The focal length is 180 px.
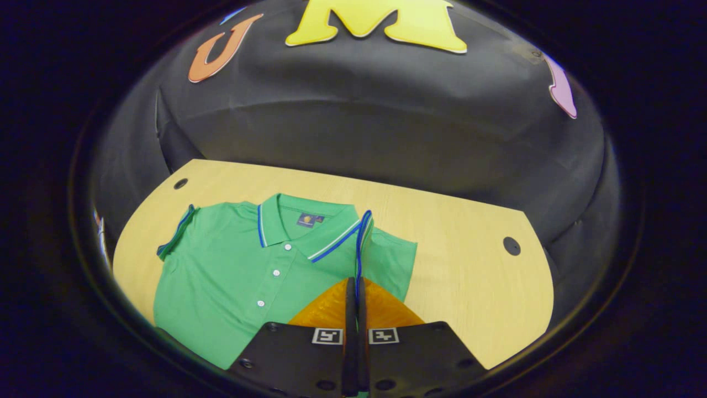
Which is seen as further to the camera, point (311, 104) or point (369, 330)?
point (311, 104)

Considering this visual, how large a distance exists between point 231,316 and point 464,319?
29.7cm

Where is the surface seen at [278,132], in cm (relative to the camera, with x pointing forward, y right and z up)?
(33.5, -16.5, 17.7)

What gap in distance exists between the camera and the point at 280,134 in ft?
1.11

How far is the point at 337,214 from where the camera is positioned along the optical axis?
0.29 m

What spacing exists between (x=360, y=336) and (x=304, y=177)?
0.36 metres

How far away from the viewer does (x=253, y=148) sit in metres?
0.37

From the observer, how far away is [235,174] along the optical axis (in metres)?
0.37

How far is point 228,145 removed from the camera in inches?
14.73

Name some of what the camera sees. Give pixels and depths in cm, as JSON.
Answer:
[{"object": "pale wooden bench", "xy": [464, 249], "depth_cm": 25.1}]

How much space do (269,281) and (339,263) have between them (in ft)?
0.32

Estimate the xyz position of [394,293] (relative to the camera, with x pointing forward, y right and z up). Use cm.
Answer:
(19.2, 5.1, -12.7)

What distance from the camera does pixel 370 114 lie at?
0.28 meters

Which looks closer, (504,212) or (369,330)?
(369,330)

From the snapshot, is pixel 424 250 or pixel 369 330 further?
pixel 424 250

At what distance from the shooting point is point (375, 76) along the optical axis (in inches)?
8.95

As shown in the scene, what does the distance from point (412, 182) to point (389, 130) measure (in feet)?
0.46

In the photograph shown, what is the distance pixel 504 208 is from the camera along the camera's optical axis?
34.8 cm
